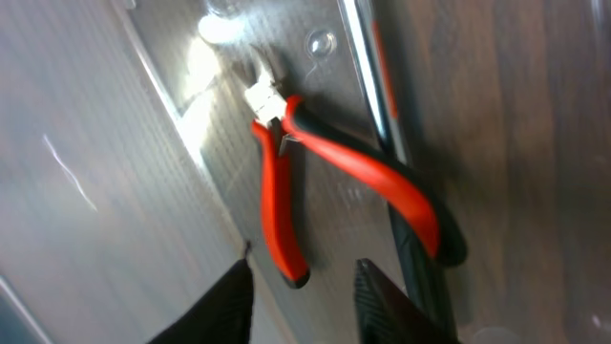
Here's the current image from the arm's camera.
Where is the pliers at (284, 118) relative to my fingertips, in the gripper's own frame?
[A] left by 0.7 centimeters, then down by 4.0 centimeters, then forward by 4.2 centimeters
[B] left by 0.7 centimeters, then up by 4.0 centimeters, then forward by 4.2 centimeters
B
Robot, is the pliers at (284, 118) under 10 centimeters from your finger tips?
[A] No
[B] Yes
B
